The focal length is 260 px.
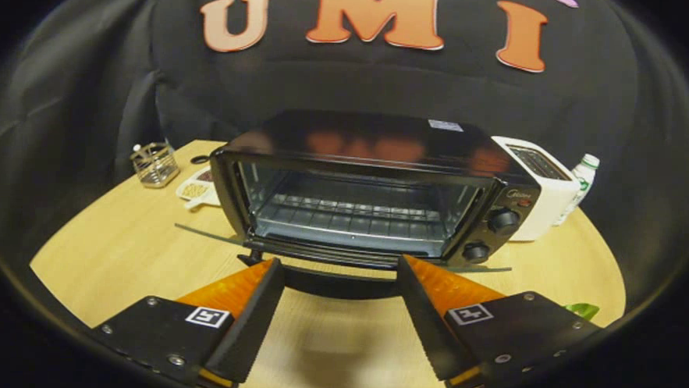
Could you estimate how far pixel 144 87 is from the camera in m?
0.76

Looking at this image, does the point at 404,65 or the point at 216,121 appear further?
the point at 216,121

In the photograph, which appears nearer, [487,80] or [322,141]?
[322,141]

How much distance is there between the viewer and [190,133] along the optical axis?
0.95 m

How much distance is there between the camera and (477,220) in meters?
0.27

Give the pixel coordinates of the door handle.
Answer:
[339,282]

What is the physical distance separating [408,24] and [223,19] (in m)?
0.60

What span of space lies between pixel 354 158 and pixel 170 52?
100.3cm

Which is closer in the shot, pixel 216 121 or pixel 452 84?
pixel 452 84

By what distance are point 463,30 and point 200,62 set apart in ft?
2.88

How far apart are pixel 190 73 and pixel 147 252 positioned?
31.33 inches

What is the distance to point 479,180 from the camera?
255mm

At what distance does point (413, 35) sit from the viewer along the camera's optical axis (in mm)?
536

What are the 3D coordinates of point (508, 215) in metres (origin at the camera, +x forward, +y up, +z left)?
(0.253, -0.033, -0.190)

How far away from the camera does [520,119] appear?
0.62 meters

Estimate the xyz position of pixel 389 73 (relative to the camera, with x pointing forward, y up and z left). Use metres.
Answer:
(0.632, 0.382, -0.128)

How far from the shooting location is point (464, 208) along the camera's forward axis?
0.980ft

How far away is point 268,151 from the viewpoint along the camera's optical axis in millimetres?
287
